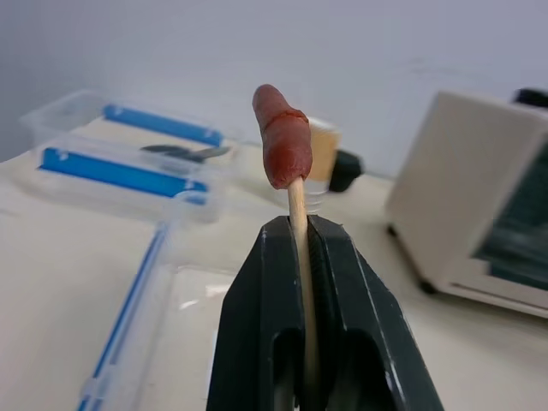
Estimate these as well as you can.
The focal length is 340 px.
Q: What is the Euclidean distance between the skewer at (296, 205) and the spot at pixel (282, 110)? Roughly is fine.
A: 6cm
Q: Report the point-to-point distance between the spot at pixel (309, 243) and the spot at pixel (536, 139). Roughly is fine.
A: 25cm
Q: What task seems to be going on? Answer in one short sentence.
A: The gripper seems to be handling a sausage on a stick, perhaps to cook or serve it.
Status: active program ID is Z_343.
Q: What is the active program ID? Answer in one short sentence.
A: The active program ID is Z_343.
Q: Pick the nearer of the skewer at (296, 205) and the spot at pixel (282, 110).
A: the skewer at (296, 205)
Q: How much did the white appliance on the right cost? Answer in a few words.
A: Can't tell from the photo.
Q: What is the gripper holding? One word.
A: Skewer
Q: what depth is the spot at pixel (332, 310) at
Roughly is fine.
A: 6cm
